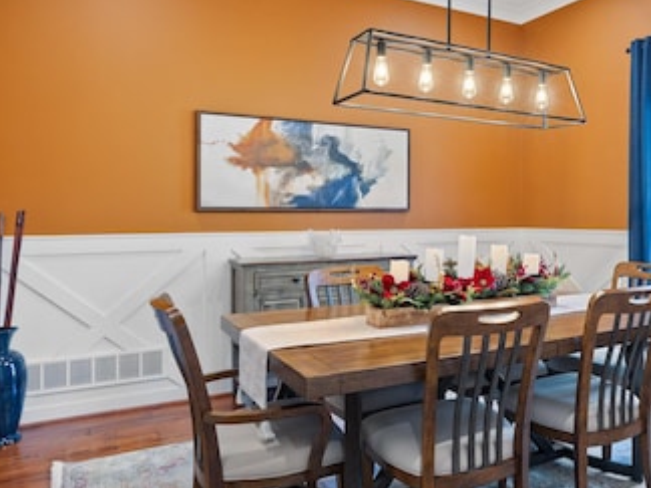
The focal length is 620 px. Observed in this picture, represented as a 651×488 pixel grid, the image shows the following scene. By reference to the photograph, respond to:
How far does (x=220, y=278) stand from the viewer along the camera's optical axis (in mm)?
4498

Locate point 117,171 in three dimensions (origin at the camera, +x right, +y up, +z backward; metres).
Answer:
(-1.29, 0.47, -4.29)

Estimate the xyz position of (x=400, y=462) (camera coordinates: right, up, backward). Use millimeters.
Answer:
(267, -739, -2126)

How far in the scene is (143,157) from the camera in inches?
171

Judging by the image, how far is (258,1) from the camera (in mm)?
4569

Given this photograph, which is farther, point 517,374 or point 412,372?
point 517,374

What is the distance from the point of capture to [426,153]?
514 cm

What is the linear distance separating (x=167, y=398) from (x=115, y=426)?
444mm

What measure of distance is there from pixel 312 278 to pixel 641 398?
5.63 feet

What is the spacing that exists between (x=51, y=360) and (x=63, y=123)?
145 centimetres

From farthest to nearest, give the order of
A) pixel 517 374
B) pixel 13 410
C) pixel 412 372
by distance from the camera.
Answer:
pixel 13 410 → pixel 517 374 → pixel 412 372

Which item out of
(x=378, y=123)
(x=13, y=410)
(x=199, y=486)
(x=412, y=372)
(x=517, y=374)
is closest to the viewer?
(x=412, y=372)

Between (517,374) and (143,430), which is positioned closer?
(517,374)

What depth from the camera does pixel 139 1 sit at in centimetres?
430

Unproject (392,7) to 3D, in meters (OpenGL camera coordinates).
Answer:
(0.56, 1.92, -4.95)

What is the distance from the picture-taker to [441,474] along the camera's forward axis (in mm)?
2040

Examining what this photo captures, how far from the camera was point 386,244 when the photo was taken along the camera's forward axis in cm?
493

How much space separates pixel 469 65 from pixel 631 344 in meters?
1.45

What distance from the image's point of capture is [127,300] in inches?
170

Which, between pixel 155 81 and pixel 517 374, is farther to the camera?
pixel 155 81

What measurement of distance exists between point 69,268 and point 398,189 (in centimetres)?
235

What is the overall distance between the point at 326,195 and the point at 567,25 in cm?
248

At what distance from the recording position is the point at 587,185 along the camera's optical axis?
470 cm
